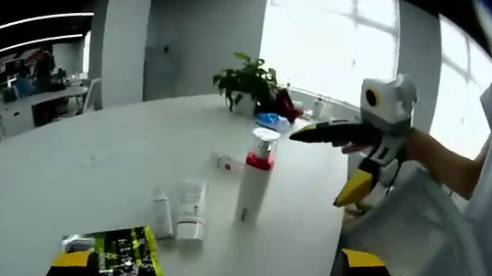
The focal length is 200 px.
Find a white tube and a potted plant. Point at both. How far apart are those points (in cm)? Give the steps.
White tube: at (193, 195), depth ≈ 35.4 cm
Potted plant: at (248, 86), depth ≈ 95.9 cm
Difference across the image ≈ 51.0 cm
Depth difference = 95.9 − 35.4 = 60.5 cm
Total distance = √(difference across the image² + depth difference²) = √(51.0² + 60.5²) = 79.1 cm
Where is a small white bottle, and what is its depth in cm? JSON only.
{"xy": [162, 215], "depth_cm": 29.4}
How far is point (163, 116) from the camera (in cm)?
88.8
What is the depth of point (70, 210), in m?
0.290
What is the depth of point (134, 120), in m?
0.800
